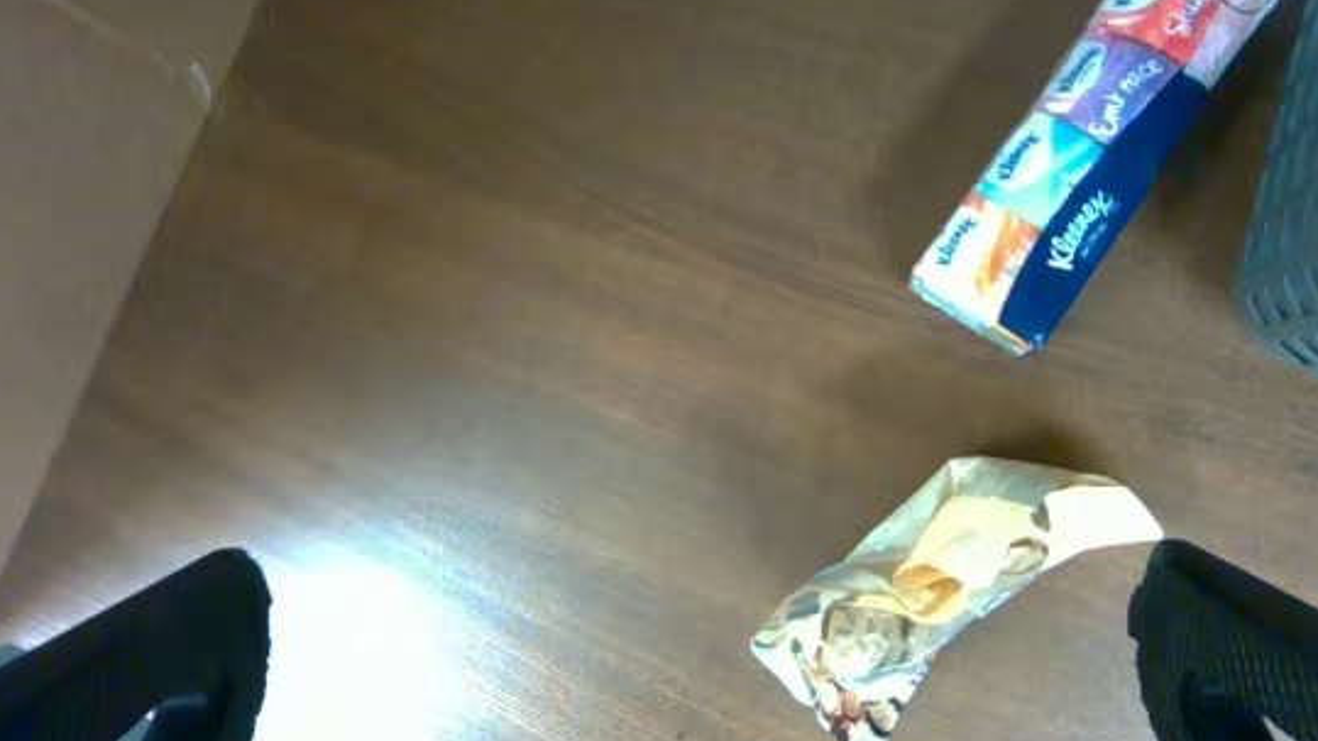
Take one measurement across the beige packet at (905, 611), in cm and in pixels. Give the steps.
Actual size ~ 17.4 cm
Edge pixels: (795, 695), (1086, 475)
Apparent size = sqrt((1086 - 795)**2 + (695 - 475)**2) = 365 px
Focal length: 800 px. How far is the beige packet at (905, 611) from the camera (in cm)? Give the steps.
Distance = focal length * actual size / apparent size = 800 * 17.4 / 365 = 38.1 cm
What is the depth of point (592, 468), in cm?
46.9
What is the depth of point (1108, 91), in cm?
39.5
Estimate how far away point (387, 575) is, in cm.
48.0
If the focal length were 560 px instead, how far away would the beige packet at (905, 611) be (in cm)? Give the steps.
Distance = focal length * actual size / apparent size = 560 * 17.4 / 365 = 26.7 cm
